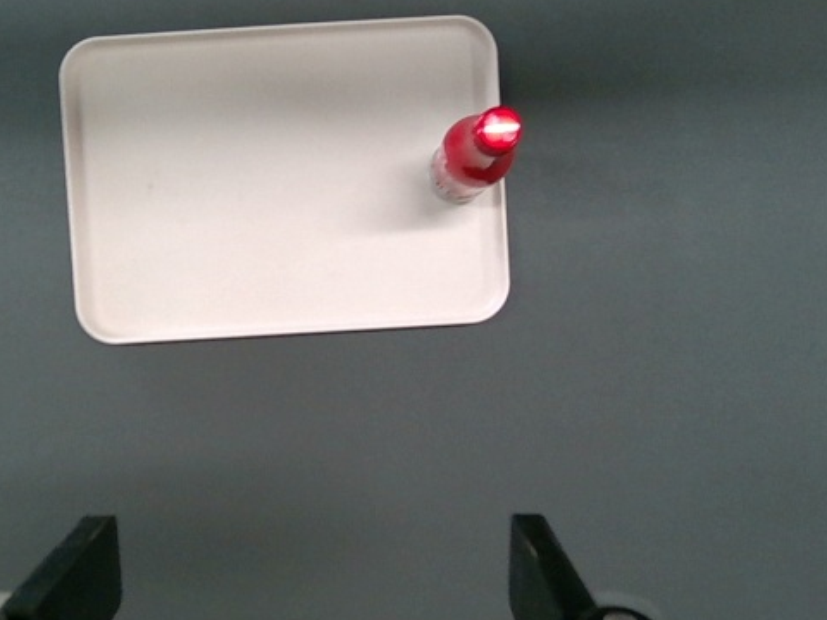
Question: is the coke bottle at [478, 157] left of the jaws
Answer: No.

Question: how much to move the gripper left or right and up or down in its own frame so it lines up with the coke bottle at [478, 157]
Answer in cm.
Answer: 9.4cm to the right, 11.0cm up.

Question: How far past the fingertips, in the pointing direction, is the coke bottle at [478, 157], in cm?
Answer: ~30.3cm.

